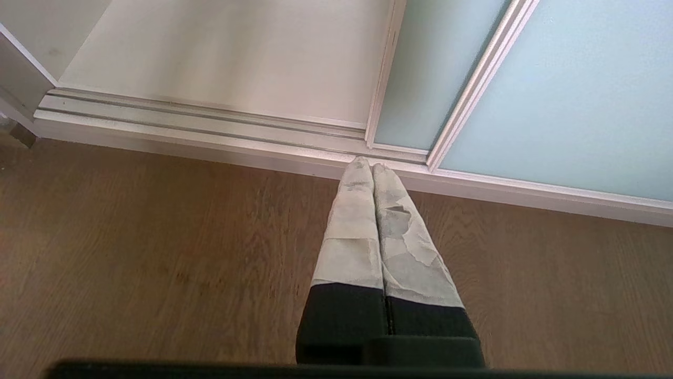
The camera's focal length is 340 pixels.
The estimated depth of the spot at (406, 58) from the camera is 497 millimeters.
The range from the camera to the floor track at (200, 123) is 727 millimeters.
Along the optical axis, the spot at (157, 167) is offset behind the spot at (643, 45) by 356 millimeters.
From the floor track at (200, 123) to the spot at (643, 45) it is 739 millimeters.
